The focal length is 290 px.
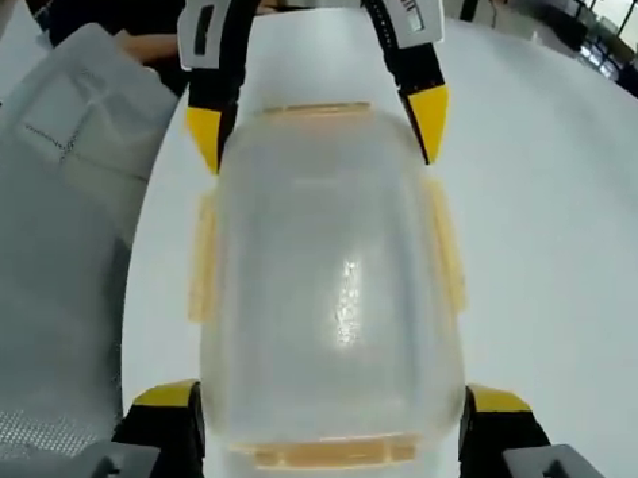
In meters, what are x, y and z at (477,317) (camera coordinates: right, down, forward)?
(0.109, 0.053, 0.169)

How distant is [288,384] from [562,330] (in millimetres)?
216

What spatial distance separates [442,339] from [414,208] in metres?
0.06

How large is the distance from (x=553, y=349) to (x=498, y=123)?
9.19 inches

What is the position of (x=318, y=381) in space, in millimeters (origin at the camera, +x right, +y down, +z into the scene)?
(0, 51, 94)

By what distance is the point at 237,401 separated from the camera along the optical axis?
9.2cm

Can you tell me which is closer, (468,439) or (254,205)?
(468,439)

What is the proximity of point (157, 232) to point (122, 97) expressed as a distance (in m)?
0.16

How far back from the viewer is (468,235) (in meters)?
0.20

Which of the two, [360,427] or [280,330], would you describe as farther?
[280,330]

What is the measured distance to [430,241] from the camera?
11.8 centimetres

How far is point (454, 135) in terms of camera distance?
23.9cm

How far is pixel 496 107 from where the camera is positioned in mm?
263

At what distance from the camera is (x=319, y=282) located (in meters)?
0.11

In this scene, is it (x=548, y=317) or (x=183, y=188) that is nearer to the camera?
(x=548, y=317)

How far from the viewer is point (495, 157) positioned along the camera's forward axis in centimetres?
22.9

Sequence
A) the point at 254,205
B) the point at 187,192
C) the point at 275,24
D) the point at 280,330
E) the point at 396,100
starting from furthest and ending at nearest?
the point at 275,24 > the point at 396,100 > the point at 187,192 > the point at 254,205 > the point at 280,330

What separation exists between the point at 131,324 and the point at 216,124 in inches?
6.28

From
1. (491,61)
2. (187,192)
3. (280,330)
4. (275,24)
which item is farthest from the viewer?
(275,24)

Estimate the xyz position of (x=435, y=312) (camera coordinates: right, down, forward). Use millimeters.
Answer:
(46, 28, 103)

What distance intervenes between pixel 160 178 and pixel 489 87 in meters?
0.39

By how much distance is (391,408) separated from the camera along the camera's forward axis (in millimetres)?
86

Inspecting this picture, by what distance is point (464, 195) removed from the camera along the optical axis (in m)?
0.21
